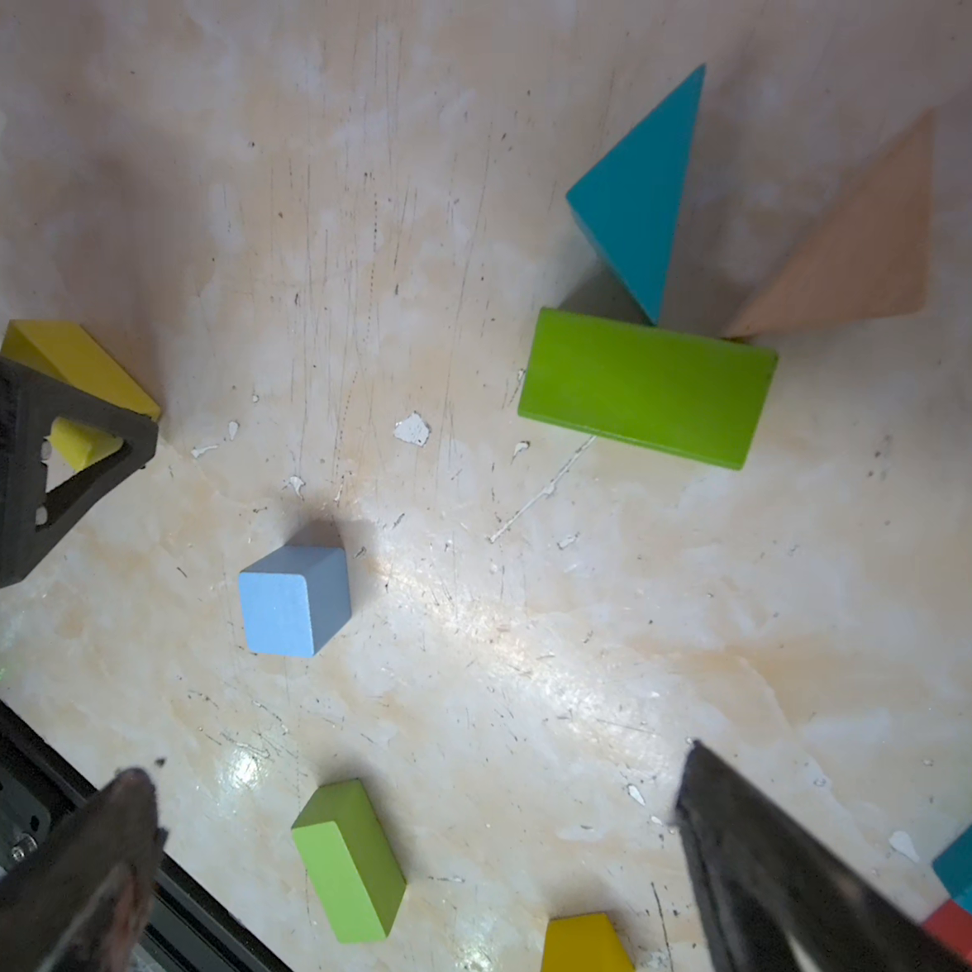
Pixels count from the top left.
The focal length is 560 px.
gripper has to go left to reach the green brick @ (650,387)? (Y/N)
N
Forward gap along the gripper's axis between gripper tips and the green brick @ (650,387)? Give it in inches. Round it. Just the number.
3
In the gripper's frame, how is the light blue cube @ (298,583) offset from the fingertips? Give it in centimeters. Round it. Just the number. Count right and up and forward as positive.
[-4, -3, 10]
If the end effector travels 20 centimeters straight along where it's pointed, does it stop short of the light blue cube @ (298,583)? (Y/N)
N
